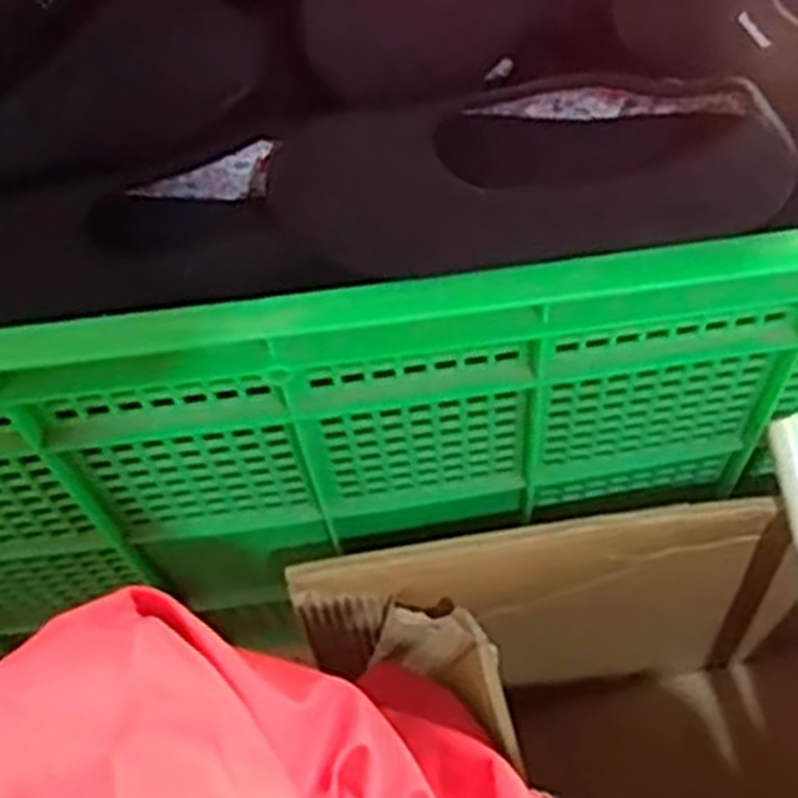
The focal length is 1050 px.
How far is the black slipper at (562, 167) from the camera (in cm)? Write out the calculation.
Opposite edges: (266, 207), (792, 137)
Actual size parallel to the image plane ~ 26.0 cm
Apparent size = sqrt((792 - 266)**2 + (207 - 137)**2) = 531 px
Depth = focal length * actual size / apparent size = 1050 * 26.0 / 531 = 51.4 cm
